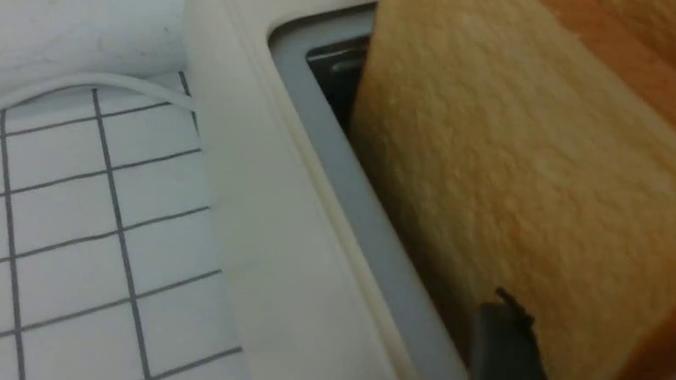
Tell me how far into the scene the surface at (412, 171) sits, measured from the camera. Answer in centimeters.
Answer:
around 17.1 cm
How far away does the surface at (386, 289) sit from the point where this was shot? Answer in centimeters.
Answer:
around 14.7 cm
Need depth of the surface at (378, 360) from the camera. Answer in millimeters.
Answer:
around 140 mm
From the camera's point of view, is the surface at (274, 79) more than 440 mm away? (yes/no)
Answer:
no
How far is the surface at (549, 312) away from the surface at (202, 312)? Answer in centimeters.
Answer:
around 21.3 cm
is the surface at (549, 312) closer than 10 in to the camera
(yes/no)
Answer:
yes
